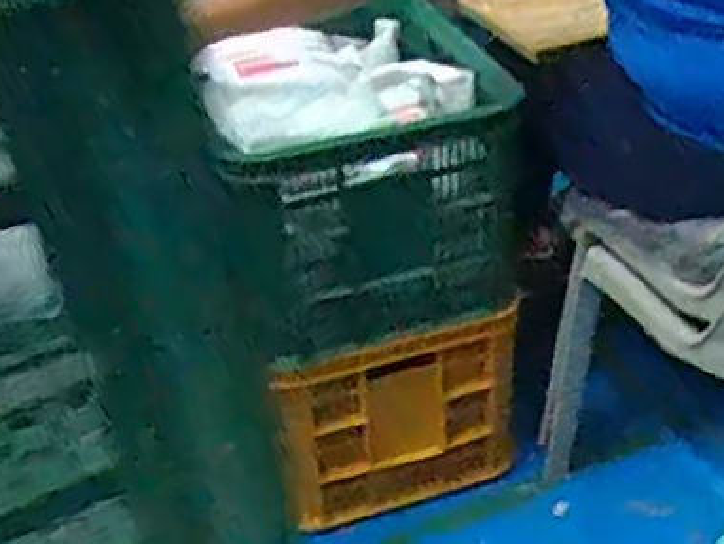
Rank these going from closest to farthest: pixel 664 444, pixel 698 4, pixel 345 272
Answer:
pixel 698 4, pixel 345 272, pixel 664 444

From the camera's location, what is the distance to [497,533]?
1496mm

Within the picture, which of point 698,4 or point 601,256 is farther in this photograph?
point 601,256

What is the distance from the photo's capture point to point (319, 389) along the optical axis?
130.5 cm

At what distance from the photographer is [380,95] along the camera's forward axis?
1321 mm

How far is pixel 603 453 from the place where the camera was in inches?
58.40

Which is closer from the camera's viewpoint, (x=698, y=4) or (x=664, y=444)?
(x=698, y=4)

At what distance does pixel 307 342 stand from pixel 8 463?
101.7 cm

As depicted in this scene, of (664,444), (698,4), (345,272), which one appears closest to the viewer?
(698,4)

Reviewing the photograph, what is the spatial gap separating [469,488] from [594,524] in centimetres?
18.5

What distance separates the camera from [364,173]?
1193mm

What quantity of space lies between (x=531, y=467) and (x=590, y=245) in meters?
0.390

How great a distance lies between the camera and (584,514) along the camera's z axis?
1454mm

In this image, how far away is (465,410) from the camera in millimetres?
1420

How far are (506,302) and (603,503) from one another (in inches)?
12.64

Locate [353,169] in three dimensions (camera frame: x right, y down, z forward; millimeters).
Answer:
(-9, -112, 1189)

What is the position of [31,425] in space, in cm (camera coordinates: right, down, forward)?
(-8.1, 3.8, 26.6)

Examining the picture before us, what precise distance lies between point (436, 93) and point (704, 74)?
33.2 centimetres

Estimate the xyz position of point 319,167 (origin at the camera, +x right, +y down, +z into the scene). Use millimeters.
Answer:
(-45, -111, 1156)

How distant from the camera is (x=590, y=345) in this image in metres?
1.409

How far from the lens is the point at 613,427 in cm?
147.1

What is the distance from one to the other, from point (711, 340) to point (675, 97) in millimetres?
275
